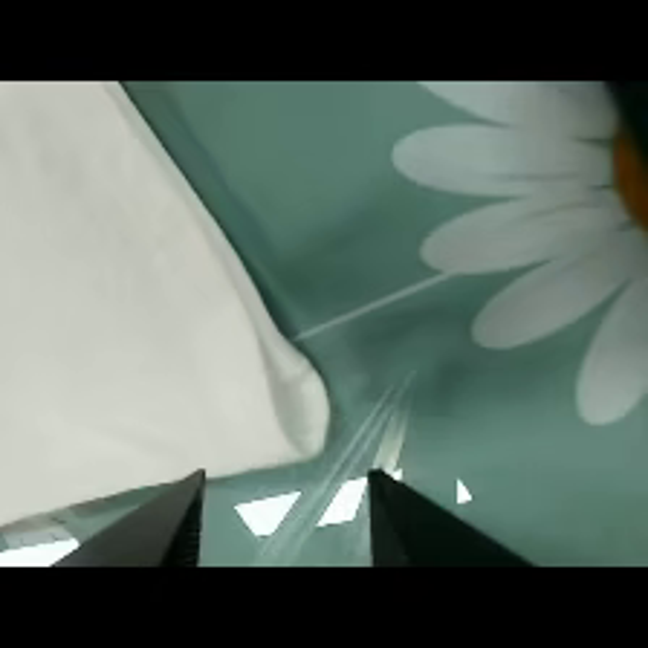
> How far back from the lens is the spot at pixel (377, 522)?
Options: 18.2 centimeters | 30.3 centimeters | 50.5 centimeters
18.2 centimeters
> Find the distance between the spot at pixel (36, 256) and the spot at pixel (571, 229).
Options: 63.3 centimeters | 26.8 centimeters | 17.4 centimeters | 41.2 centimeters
17.4 centimeters
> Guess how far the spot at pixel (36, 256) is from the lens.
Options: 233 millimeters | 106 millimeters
233 millimeters
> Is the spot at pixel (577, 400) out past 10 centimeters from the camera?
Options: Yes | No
Yes
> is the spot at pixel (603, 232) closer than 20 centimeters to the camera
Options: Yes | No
Yes
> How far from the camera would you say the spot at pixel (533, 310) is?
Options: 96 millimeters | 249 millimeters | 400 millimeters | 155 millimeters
155 millimeters
